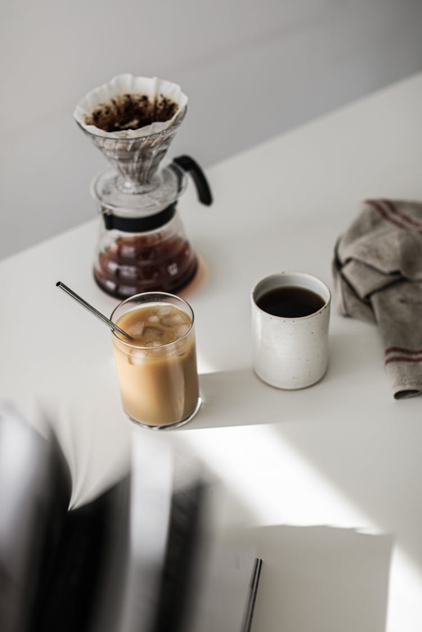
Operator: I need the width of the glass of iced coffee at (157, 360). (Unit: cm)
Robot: 7.4
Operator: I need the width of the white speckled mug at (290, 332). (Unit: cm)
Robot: 7.2
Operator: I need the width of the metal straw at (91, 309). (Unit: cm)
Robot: 0.5
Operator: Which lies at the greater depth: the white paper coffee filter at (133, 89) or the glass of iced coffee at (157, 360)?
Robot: white paper coffee filter
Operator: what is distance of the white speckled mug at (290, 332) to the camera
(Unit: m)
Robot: 0.918
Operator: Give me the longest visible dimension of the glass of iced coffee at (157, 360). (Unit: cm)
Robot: 12.8
